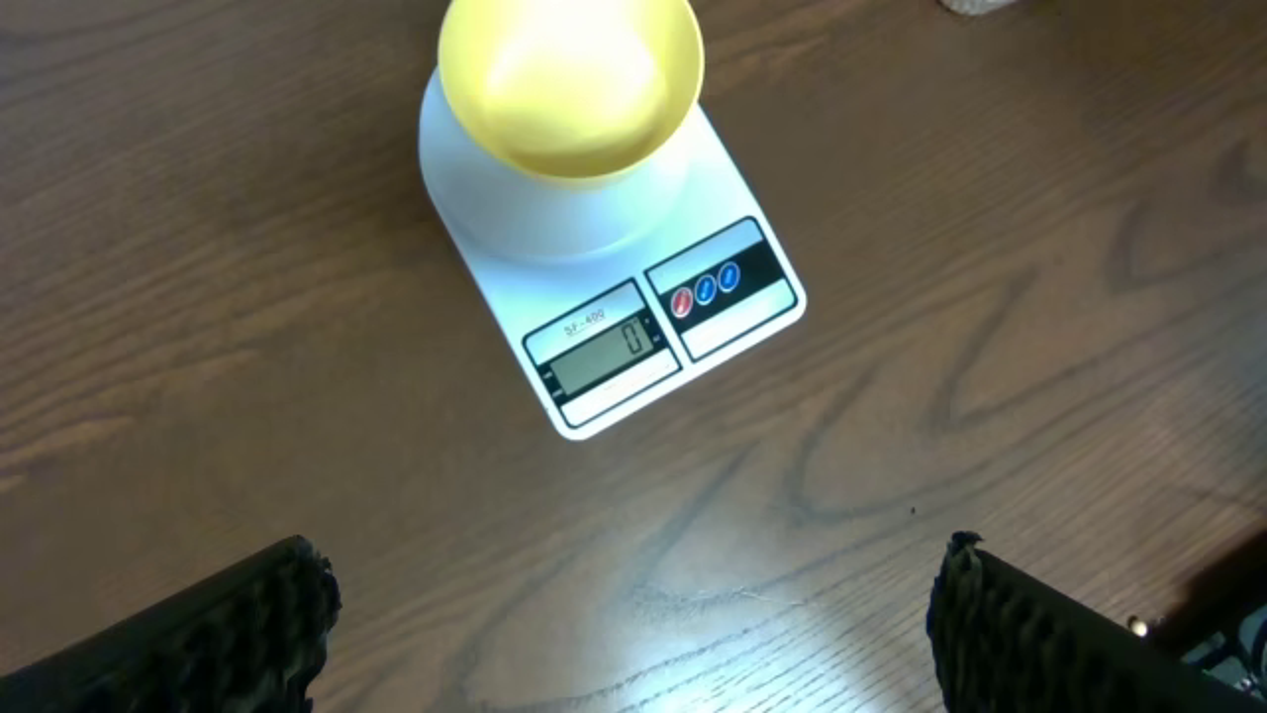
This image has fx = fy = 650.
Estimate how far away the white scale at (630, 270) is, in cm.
34.7
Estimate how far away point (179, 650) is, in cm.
6.8
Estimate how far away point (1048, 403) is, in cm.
36.0
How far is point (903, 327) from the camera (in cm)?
36.3
